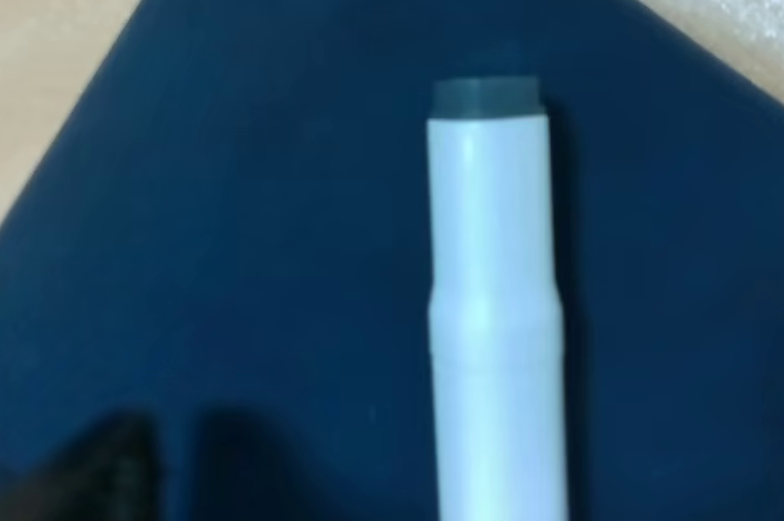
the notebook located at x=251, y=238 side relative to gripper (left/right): left
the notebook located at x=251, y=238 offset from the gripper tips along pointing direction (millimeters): 39
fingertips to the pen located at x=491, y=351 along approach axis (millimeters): 19
